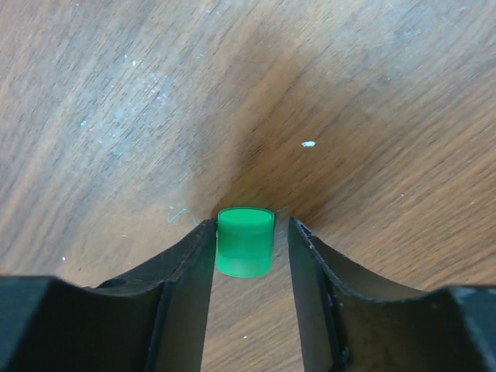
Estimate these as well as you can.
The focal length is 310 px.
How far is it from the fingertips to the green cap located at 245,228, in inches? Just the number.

0.4

